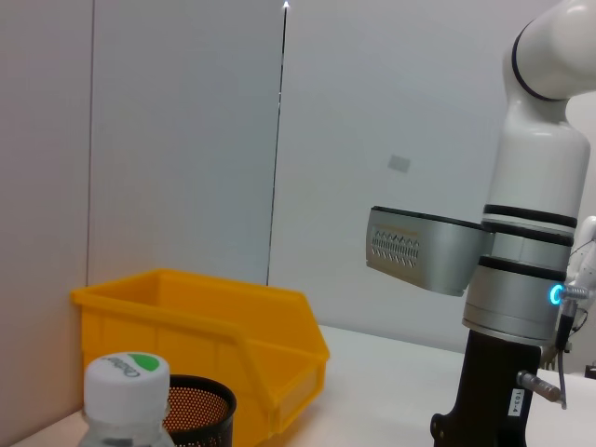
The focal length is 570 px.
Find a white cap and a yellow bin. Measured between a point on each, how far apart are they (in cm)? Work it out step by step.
White cap: pixel (127, 384), depth ~ 20.8 cm
Yellow bin: pixel (224, 326), depth ~ 47.2 cm
Difference in the image plane ~ 2.6 cm
Depth difference = 47.2 - 20.8 = 26.4 cm
Straight-line distance = sqrt(difference in the image plane**2 + depth difference**2) = sqrt(2.6**2 + 26.4**2) = 26.5 cm
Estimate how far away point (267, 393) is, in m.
0.47
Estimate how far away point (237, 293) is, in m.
0.61
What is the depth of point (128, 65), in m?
0.57
